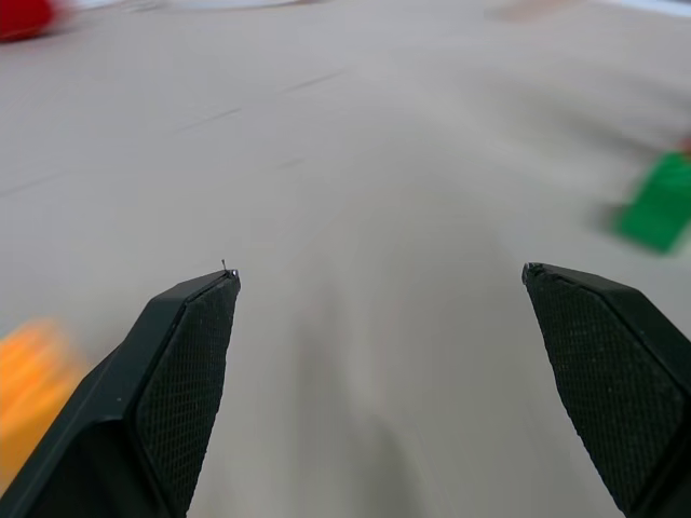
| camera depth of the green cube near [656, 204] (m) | 0.205 |
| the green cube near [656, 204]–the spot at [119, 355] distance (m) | 0.237 |
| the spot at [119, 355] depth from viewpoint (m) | 0.064 |
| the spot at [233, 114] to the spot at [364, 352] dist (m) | 0.236 |
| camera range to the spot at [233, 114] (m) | 0.329 |
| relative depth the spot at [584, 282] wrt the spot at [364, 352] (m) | -0.092 |
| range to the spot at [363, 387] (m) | 0.162 |
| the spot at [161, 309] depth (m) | 0.073 |
